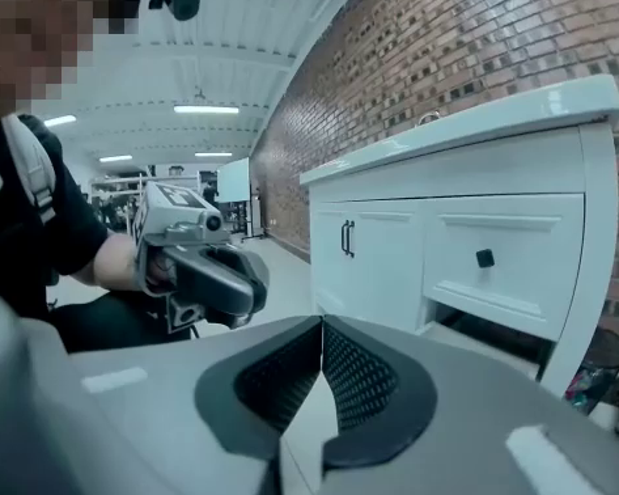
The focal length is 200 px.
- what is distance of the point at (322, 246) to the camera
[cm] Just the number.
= 88.0
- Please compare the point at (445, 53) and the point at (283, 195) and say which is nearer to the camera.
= point at (445, 53)
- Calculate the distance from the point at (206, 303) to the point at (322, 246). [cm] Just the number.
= 74.7
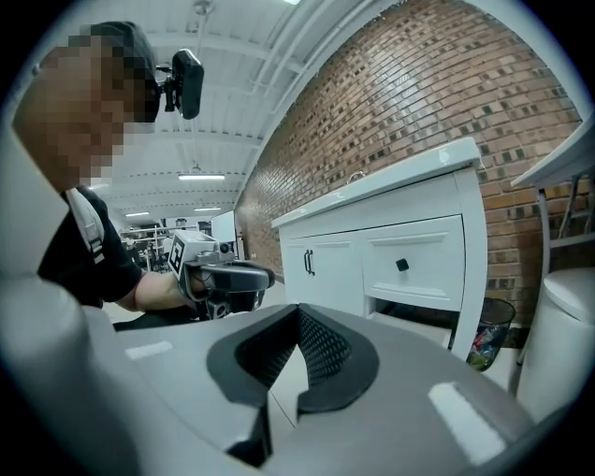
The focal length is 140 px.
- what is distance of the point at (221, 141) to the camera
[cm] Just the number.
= 217.5
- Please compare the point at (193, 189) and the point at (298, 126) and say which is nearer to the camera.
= point at (298, 126)
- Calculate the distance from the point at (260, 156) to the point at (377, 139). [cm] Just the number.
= 250.9
